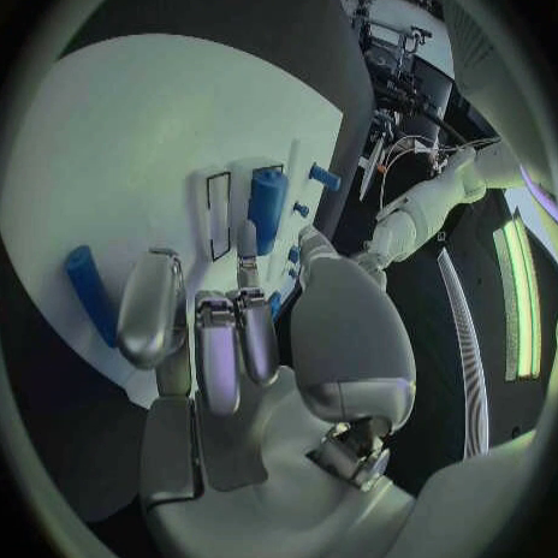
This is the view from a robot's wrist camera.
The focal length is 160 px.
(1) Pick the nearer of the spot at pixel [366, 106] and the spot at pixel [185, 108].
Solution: the spot at pixel [185, 108]
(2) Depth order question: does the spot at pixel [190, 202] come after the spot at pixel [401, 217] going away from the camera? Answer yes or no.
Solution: no
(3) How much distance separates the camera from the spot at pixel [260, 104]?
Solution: 9.6 centimeters
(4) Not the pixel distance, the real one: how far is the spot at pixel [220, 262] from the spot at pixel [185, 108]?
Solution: 10.6 centimeters
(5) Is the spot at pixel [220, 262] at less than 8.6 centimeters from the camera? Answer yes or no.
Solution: no
